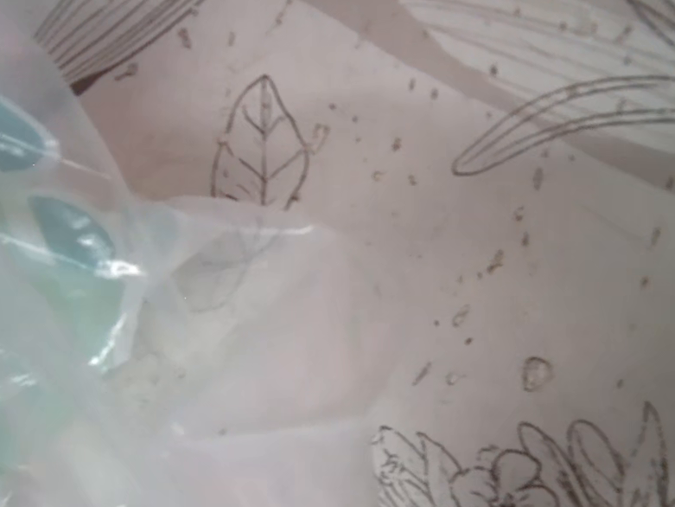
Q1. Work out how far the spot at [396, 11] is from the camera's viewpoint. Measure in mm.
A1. About 140 millimeters

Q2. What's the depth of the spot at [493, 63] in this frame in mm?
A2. About 127 millimeters

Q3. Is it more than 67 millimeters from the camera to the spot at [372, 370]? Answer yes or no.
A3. Yes

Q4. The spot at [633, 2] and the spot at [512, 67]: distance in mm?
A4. About 23 millimeters

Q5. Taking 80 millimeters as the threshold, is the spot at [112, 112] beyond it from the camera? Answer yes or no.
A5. Yes

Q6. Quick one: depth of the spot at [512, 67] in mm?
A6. About 125 millimeters

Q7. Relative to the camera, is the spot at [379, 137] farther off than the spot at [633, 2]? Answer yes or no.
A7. Yes

